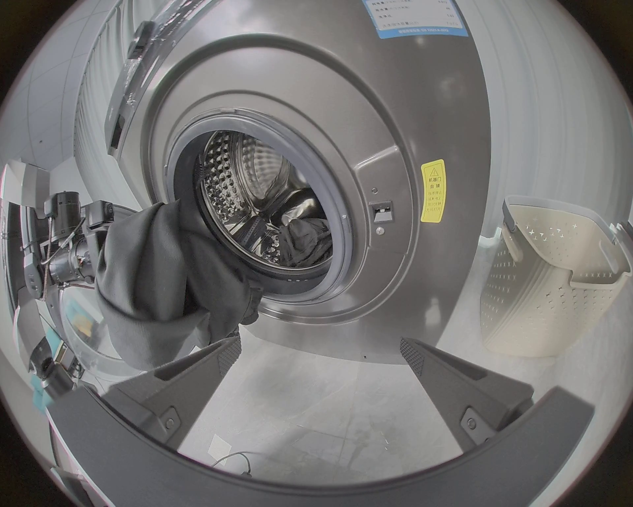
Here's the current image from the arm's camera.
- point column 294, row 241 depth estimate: 40.5 centimetres
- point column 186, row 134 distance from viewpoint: 14.8 centimetres
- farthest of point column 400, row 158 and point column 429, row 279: Point column 429, row 279
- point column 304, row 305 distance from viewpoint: 31.4 centimetres
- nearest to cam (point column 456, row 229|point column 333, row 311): Point column 456, row 229
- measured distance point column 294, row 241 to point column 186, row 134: 30.0 centimetres
